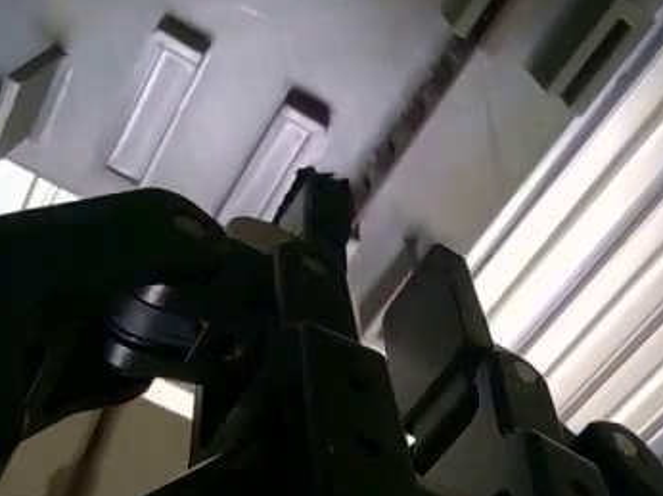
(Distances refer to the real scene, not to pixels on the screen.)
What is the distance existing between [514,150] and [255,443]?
20.6 centimetres

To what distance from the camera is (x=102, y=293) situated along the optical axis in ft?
0.295

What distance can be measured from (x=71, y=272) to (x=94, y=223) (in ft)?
0.037

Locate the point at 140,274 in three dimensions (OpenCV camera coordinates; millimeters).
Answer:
(-24, 3, 94)

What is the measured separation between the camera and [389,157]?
0.272 metres

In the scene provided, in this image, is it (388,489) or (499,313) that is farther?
(499,313)

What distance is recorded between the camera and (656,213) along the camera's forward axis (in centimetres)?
28.9

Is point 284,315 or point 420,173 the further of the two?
point 420,173

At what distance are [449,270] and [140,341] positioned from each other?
0.205 feet

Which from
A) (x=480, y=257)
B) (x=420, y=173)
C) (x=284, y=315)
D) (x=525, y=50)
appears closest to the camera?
(x=284, y=315)

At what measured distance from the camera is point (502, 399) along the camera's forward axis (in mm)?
109

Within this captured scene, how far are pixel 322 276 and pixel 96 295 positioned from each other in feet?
0.116

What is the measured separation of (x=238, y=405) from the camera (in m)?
0.101

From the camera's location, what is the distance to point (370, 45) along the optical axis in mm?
254

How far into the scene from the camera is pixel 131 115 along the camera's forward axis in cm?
26.0

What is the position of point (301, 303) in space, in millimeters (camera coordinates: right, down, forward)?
(-4, 8, 105)

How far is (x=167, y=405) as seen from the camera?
337mm

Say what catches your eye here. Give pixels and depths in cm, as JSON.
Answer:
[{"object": "thin dotted strip", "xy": [411, 110], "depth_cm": 26.4}]
